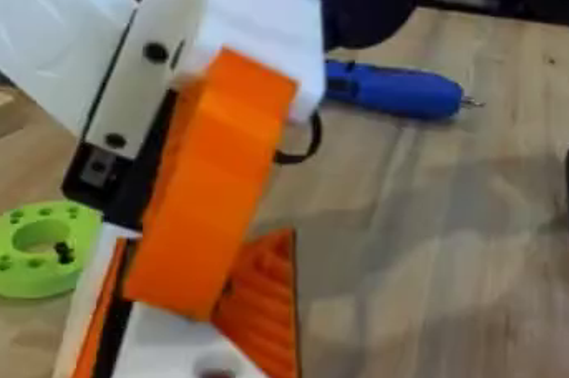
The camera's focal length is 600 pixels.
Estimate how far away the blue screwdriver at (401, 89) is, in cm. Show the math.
True size ≈ 4.3 cm
Endpoints: (397, 115), (405, 71)
Apparent size = √((405 − 397)² + (115 − 71)²) = 45 px
Distance = focal length × true size ÷ apparent size = 600 × 4.3 ÷ 45 = 57.3 cm
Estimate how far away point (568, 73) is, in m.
0.733
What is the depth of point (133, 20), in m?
0.201
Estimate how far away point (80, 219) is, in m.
0.432
